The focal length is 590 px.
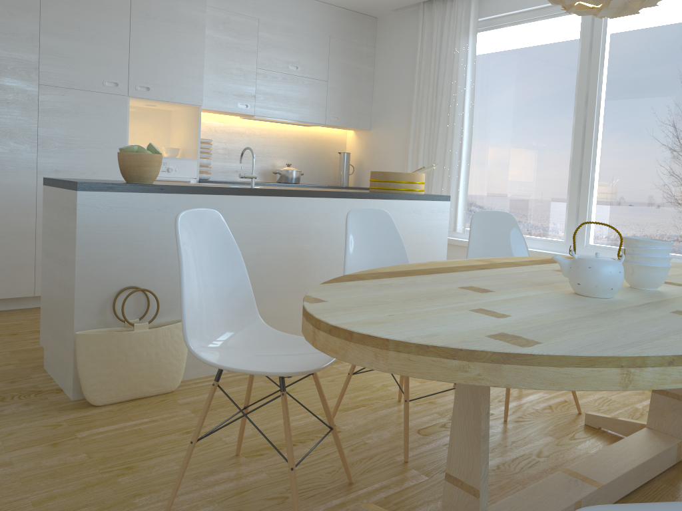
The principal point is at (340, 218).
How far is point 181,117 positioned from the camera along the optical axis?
5007mm

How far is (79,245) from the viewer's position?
2517 mm

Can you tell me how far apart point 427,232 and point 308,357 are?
7.15 feet

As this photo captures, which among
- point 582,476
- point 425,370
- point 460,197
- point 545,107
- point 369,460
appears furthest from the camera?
point 460,197

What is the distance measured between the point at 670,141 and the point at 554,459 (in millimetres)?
2654

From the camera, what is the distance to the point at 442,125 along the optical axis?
5284 millimetres

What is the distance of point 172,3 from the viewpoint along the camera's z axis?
14.8 feet

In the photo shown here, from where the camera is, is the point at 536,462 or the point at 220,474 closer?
the point at 220,474

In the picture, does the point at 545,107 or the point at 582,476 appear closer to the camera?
the point at 582,476

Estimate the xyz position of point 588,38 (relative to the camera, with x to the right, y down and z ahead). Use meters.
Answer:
(1.84, -1.34, 4.39)

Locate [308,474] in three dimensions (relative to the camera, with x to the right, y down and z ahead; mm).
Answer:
(-111, 883, 2033)

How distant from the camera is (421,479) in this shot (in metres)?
2.04

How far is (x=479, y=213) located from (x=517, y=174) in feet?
6.66

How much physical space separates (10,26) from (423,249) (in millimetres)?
3071

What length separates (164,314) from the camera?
9.13ft

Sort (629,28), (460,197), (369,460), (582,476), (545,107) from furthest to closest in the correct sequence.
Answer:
(460,197) → (545,107) → (629,28) → (369,460) → (582,476)

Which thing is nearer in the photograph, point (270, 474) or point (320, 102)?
point (270, 474)

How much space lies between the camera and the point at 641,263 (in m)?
1.81

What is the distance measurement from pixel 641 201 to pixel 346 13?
10.8 feet

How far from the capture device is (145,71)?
4.43m

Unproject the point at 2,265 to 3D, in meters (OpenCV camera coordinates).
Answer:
(-2.26, 0.32, 3.94)

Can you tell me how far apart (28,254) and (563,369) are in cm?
390

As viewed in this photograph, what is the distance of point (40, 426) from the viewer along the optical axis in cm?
228
